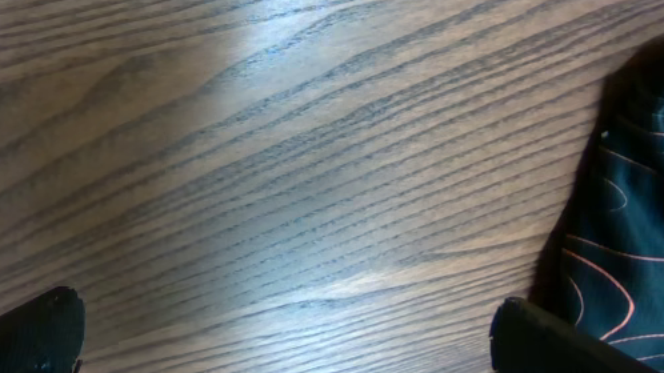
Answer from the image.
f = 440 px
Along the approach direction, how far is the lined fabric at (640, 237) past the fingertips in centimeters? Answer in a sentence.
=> To be level with the lined fabric, the gripper must still advance 10.3 cm.
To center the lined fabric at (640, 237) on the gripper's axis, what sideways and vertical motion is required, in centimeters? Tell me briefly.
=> Go 17.4 cm right and 5.6 cm down.
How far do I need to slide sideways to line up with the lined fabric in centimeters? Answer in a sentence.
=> Laterally, the lined fabric lies away from the gripper tips by 17.4 cm right.
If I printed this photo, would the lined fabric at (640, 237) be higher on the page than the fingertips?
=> Yes.
